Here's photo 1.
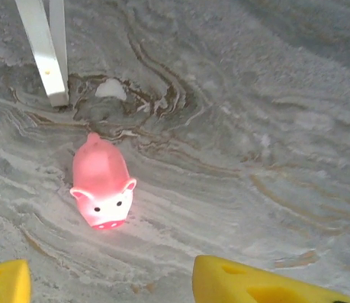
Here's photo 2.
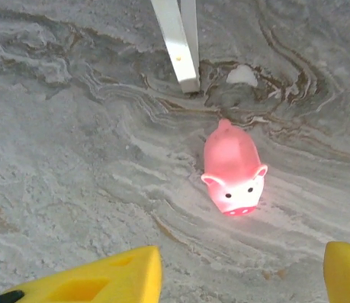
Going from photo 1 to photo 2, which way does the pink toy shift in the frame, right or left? Right.
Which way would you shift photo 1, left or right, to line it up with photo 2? Right.
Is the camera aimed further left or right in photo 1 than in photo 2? Right.
